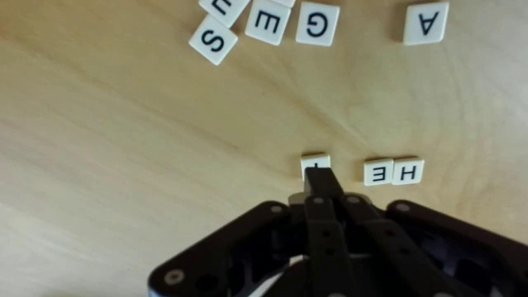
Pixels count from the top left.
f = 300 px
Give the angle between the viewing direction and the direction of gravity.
32°

